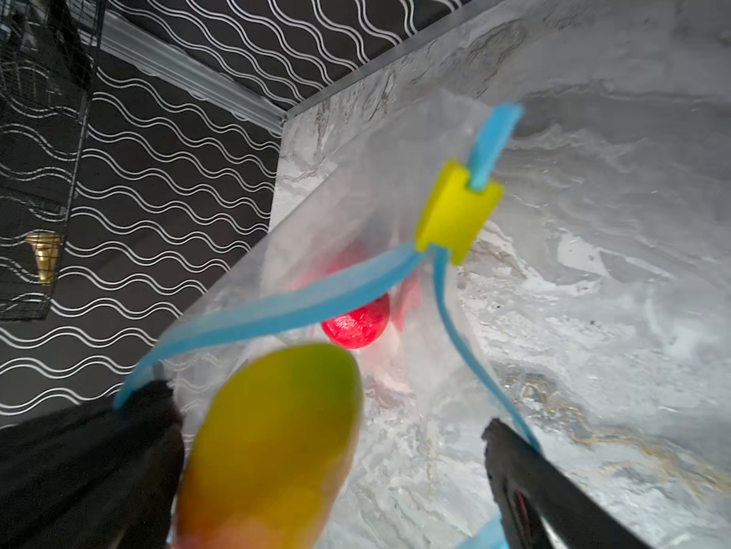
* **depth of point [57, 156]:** 15.0 in
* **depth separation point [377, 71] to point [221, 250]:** 6.4 in
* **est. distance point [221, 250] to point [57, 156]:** 10.3 in
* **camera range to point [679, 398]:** 7.7 in
